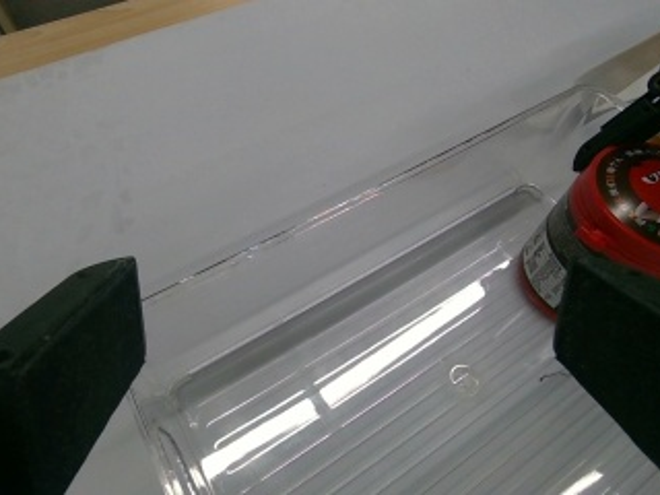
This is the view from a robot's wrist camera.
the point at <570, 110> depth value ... 34 cm
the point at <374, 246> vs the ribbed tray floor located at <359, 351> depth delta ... 4 cm
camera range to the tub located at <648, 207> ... 19 cm
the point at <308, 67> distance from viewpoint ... 35 cm
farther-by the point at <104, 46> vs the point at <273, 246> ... 12 cm
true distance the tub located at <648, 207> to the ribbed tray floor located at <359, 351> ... 14 cm
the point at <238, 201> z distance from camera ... 28 cm
